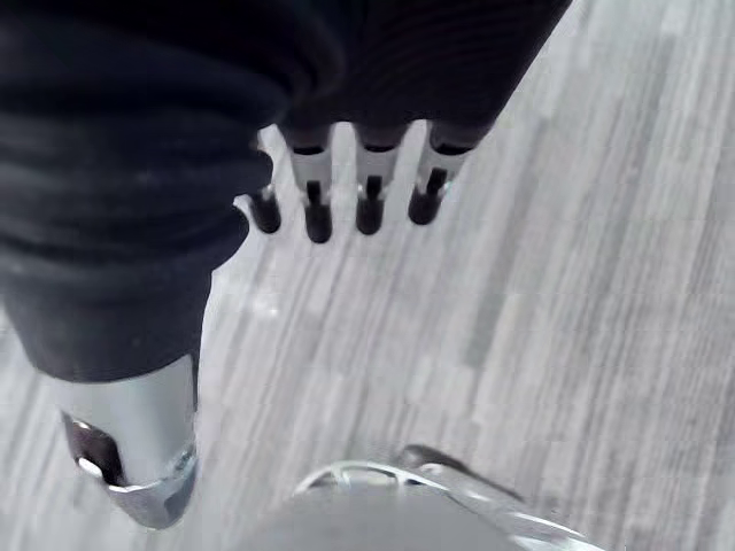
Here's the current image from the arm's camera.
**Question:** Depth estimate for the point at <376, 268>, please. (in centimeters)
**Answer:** 63.3 centimeters

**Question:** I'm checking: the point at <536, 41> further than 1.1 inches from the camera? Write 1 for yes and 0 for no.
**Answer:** 1

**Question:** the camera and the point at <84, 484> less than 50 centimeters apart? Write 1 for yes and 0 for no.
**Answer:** 0

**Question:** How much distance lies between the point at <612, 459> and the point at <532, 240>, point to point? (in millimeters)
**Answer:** 333 millimeters

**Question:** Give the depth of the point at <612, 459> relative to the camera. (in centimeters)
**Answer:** 47.7 centimeters

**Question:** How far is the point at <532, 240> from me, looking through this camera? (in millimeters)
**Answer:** 560 millimeters

